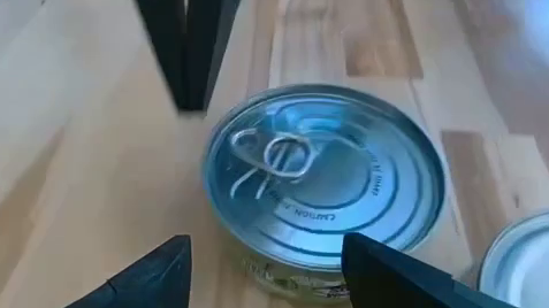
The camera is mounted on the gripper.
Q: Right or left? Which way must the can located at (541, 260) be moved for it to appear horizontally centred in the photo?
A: Left.
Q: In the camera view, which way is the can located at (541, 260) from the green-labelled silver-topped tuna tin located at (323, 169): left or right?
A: Right.
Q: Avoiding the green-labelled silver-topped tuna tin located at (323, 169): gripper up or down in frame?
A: Down.
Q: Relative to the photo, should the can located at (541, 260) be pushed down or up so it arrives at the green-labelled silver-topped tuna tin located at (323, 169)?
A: Up.
